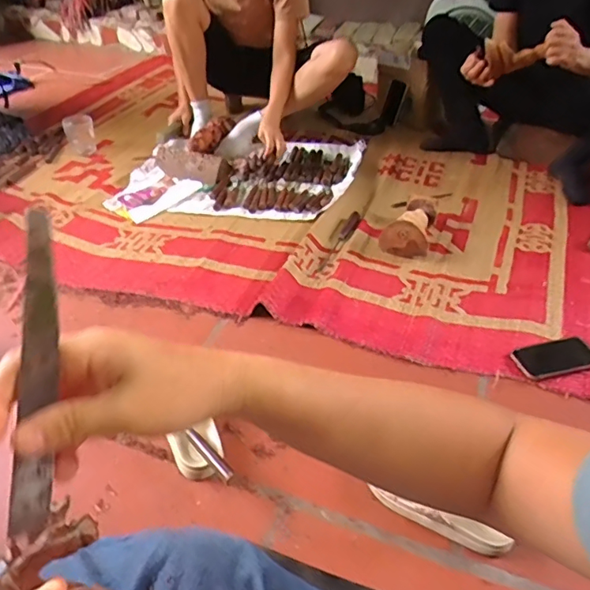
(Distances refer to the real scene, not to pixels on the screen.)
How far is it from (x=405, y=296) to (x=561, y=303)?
313 mm

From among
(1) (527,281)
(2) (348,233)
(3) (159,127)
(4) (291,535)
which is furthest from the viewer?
(3) (159,127)

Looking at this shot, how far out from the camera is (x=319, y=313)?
104.3 centimetres

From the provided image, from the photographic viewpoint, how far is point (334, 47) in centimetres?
146.9

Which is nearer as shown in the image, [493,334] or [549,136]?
[493,334]

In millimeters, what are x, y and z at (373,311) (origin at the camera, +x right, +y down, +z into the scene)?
(163, 35, 1080)

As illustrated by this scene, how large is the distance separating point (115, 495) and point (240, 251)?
632 millimetres

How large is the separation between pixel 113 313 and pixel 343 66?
95.3 cm

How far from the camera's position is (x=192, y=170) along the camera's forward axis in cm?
148.1

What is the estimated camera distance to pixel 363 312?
1078 mm

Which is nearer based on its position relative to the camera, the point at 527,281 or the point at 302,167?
the point at 527,281

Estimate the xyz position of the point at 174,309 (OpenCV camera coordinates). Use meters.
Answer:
(-0.252, 0.030, 1.084)

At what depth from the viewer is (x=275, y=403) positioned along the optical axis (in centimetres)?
30.6

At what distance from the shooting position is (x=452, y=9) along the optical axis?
1.677 metres

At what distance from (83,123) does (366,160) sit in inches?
34.63

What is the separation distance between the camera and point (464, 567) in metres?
0.689

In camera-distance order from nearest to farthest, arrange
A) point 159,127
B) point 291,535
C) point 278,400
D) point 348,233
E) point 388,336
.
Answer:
1. point 278,400
2. point 291,535
3. point 388,336
4. point 348,233
5. point 159,127

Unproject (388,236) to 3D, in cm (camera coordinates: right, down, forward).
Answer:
(22.0, -13.7, 121.3)

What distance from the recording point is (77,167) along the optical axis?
5.153ft

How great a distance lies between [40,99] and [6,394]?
6.800 ft

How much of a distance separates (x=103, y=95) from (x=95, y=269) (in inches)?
47.62

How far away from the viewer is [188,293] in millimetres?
1114

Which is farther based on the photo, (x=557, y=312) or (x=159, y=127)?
(x=159, y=127)
